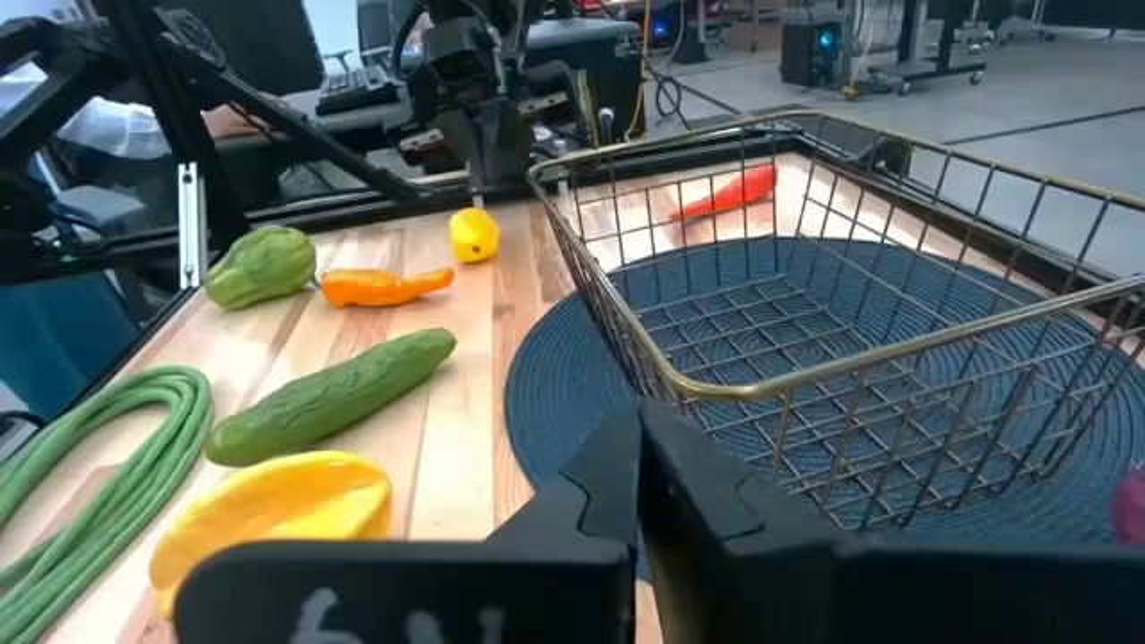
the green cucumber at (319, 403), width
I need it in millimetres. About 39 millimetres, judging by the image.
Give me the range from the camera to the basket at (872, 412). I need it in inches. That's 12.8 inches.
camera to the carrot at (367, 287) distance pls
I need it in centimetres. That's 51.5 centimetres.
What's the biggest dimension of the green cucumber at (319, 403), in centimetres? Maybe 16.5 centimetres.
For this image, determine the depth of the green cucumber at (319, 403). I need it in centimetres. The depth is 36.0 centimetres.
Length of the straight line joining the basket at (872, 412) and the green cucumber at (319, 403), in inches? My estimate is 13.0 inches.
